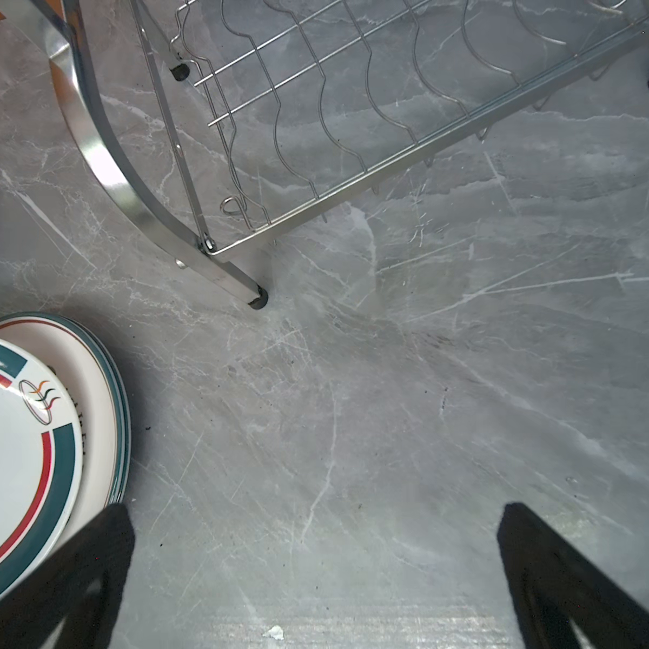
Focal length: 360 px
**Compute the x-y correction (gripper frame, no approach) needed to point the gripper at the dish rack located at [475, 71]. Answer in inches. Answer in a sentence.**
Aligning the claw with the dish rack located at [475, 71] in gripper coordinates takes 4.5 inches to the right and 4.8 inches up.

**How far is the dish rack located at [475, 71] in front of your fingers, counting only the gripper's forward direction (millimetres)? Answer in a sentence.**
The remaining forward travel before the fingers are even with the dish rack located at [475, 71] is 268 millimetres.

